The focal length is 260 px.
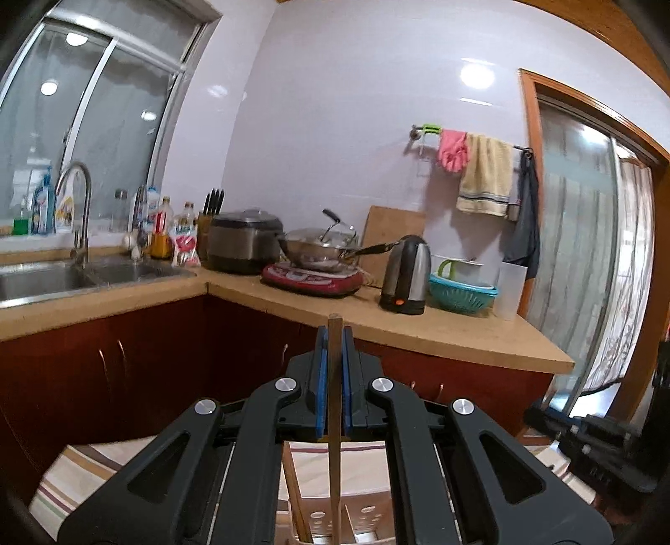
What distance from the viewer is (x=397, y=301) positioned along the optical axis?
0.744 meters

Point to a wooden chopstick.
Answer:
(334, 440)

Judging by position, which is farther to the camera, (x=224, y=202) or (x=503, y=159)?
(x=224, y=202)

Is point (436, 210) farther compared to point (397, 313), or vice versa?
point (436, 210)

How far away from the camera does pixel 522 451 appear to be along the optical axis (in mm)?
39

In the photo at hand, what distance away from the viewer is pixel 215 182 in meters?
1.411

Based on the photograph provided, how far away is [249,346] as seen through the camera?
76.0 cm

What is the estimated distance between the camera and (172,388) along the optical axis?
0.654 meters

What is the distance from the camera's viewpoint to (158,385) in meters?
0.599

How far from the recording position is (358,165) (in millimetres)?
1180

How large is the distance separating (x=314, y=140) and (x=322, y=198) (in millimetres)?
336

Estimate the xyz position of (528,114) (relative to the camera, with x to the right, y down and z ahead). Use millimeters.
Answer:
(973, -788, 844)

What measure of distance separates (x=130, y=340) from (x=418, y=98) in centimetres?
152.4

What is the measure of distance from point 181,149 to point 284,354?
1197mm

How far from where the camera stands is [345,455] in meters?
0.416

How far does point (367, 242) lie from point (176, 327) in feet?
2.787

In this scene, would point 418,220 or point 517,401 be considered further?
point 418,220

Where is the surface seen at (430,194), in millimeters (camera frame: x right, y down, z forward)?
(431, -348, 1083)
